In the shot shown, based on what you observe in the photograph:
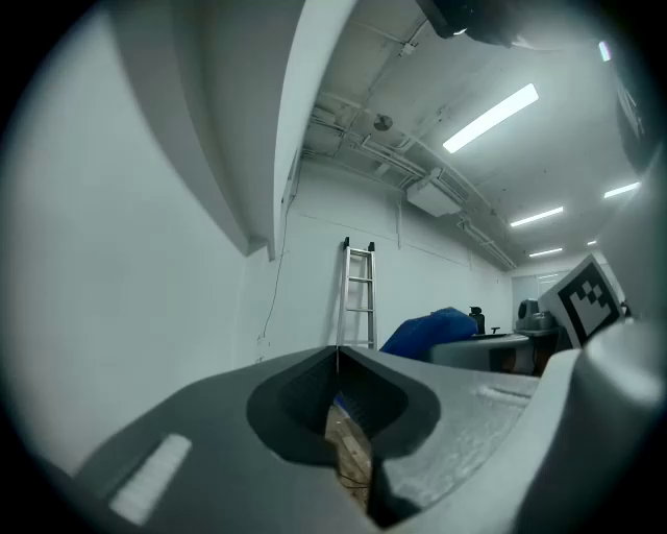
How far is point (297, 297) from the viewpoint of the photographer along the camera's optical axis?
1.704 meters

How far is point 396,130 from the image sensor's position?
1.443 metres

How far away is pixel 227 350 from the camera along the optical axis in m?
0.718

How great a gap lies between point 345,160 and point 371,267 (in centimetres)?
158.8

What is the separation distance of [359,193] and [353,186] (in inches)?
5.46

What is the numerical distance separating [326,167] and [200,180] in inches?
86.41

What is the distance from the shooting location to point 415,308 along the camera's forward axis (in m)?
2.230

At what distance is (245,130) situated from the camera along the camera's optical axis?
0.275 metres

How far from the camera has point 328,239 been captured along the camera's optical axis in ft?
6.367

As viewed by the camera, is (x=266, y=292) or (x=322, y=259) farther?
(x=322, y=259)

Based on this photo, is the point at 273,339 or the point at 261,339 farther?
the point at 273,339

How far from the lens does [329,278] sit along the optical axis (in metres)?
1.864

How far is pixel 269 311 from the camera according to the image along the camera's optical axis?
1555 millimetres

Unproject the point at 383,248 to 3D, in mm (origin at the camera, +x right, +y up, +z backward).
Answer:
(677, 244, -2197)

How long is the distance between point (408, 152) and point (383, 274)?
1.778 m

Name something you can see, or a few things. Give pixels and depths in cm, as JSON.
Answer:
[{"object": "ladder", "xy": [356, 297], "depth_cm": 194.6}]

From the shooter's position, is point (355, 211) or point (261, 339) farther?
point (355, 211)

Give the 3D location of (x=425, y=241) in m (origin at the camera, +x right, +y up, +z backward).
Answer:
(1.590, 0.429, -2.545)
